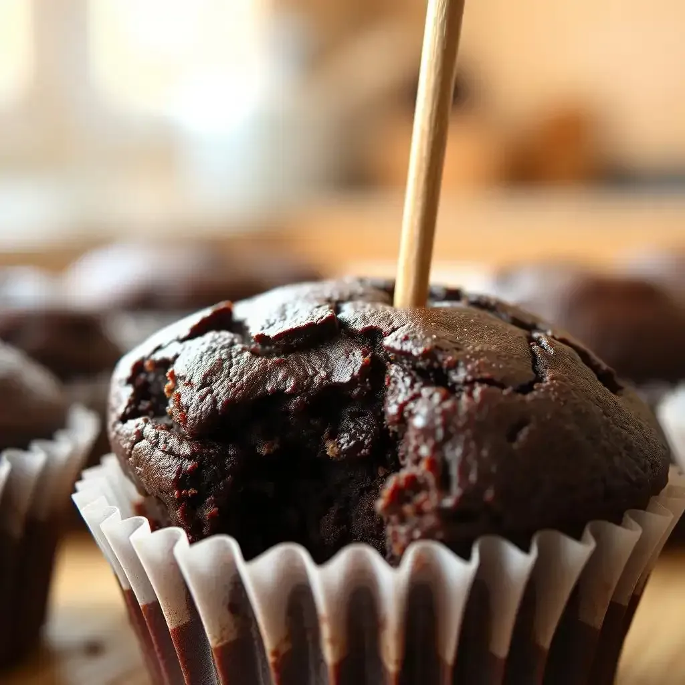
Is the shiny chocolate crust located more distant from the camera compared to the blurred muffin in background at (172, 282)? no
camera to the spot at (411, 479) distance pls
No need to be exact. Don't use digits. seventeen centimetres
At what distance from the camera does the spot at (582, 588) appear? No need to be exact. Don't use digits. eighteen centimetres
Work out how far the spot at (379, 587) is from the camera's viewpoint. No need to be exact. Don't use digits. seventeen centimetres
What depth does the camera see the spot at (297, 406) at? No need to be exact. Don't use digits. eighteen centimetres
